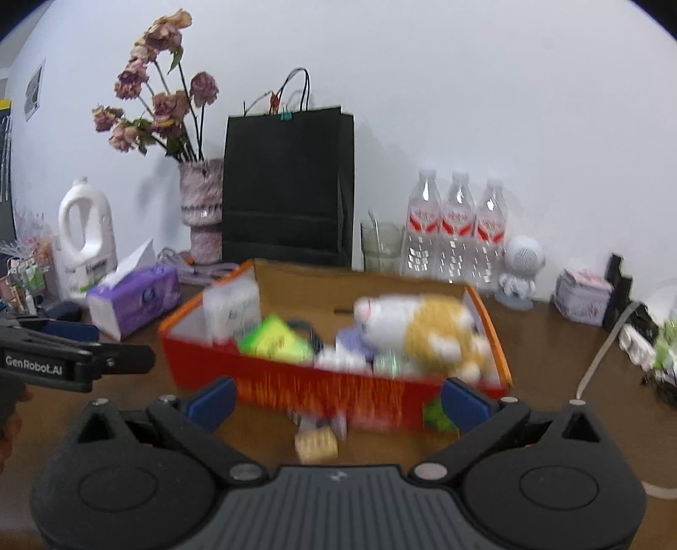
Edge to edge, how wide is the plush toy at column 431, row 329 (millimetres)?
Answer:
~59mm
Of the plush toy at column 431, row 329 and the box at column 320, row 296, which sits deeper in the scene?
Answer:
The box
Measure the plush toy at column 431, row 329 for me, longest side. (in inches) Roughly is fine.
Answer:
~5in
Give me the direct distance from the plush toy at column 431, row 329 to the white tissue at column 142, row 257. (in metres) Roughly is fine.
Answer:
~0.42m
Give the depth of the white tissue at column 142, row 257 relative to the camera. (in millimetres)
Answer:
~409mm
